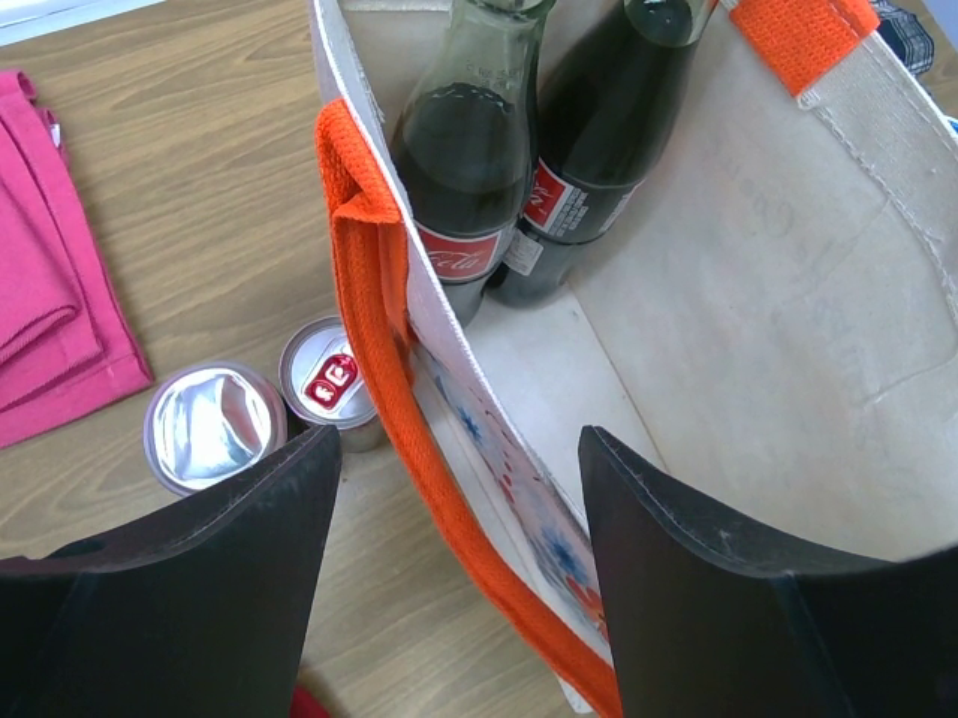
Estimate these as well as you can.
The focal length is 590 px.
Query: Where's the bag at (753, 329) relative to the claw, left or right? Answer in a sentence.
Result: Relative to my fingers, the bag at (753, 329) is on my right.
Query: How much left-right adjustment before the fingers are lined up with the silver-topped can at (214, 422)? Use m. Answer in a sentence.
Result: The horizontal offset in the image from the tool tip to the silver-topped can at (214, 422) is 0.099 m to the left.
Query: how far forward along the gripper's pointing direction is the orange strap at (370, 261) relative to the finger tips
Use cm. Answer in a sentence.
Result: Counting only the direction the gripper points, the orange strap at (370, 261) is ahead of the jaw tips by 5.5 cm.
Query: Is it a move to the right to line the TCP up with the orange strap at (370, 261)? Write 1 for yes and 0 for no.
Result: 0
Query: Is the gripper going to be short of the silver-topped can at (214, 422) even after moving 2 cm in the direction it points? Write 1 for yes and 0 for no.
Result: 1
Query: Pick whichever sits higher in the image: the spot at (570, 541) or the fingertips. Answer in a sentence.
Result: The fingertips are higher in the image.
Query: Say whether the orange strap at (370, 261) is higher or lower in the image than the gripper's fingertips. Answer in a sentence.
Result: In the image, the orange strap at (370, 261) appears higher than the gripper's fingertips.
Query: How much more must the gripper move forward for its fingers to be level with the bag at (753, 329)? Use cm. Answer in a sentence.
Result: The along-axis distance from the fingertips to the bag at (753, 329) works out to 12.1 cm.
